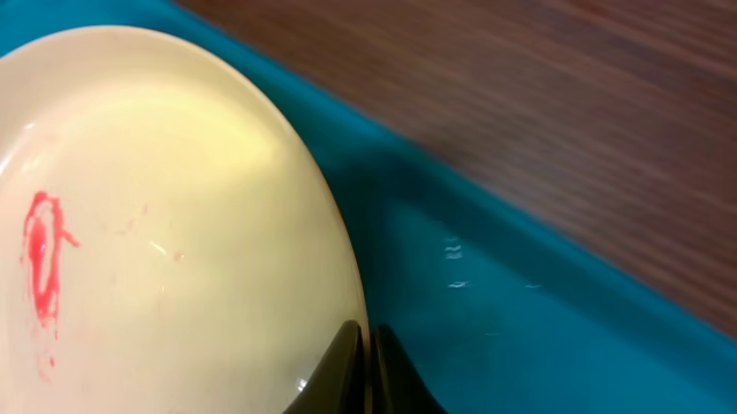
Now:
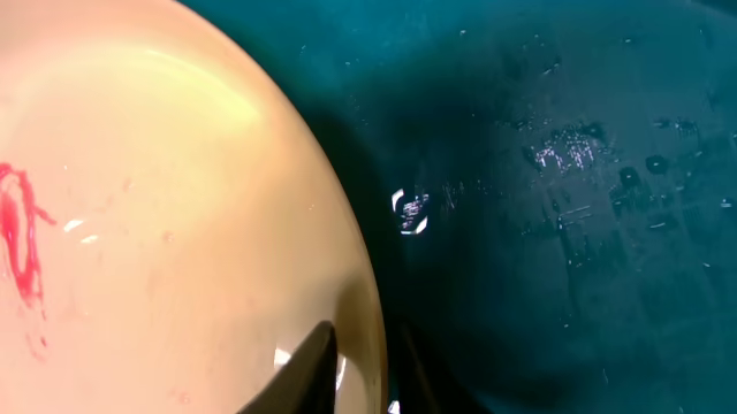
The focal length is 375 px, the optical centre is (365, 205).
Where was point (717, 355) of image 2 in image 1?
out of view
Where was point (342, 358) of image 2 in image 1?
out of view
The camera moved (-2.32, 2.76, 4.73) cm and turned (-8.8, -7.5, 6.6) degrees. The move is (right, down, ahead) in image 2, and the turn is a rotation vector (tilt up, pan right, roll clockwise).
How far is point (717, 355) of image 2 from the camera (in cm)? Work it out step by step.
In image 1: out of view, so can't triangulate
Estimated depth ≈ 8.2 cm
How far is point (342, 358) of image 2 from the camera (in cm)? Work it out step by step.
In image 1: out of view, so can't triangulate
Estimated depth ≈ 9.9 cm
